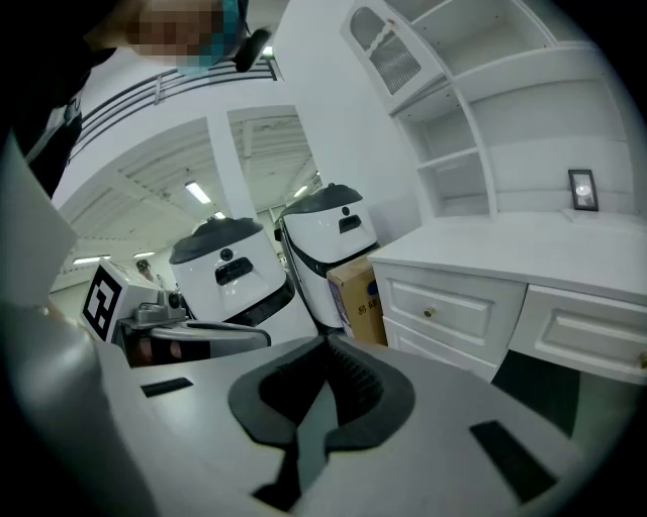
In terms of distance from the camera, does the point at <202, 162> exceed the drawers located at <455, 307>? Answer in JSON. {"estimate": true}
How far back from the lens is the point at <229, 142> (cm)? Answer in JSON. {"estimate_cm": 118}
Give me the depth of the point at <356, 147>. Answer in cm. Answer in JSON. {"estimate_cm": 107}
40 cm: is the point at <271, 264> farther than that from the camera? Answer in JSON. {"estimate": true}
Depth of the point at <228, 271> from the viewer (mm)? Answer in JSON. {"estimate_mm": 622}
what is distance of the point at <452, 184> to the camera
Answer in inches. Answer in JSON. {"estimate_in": 25}
